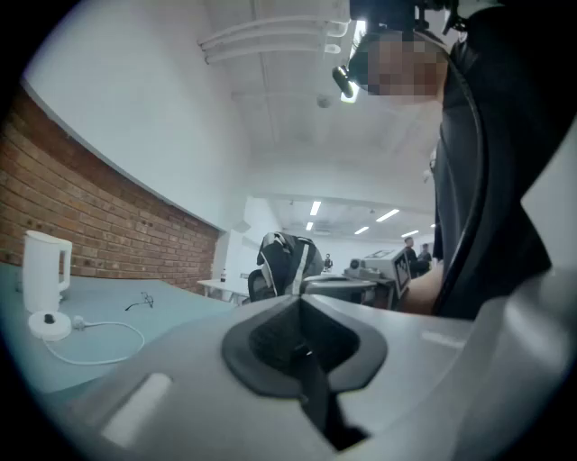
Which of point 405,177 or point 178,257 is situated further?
point 405,177

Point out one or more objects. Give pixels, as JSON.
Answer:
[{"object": "kettle", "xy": [44, 270]}]

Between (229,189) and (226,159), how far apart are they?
1.341ft

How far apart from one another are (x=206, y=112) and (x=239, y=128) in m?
0.787

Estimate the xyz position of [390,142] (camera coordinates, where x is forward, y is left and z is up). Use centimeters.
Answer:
(190.6, -179.5, 154.8)

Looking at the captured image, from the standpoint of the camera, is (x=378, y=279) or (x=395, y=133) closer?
(x=378, y=279)

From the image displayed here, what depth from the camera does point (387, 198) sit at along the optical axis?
198.5 cm

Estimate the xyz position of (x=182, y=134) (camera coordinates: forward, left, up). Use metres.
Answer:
(0.828, 0.922, 0.790)

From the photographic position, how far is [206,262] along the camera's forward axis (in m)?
1.556

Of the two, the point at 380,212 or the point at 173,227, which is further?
the point at 380,212

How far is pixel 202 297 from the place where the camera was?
77.6 cm

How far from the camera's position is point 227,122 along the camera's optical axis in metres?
1.407

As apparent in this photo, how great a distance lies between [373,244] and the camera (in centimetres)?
506.2

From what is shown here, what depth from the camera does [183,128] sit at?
2.666 ft

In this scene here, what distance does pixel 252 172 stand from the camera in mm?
2182

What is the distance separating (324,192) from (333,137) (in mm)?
1071

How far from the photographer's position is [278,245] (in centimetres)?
73.8

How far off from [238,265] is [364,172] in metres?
2.649
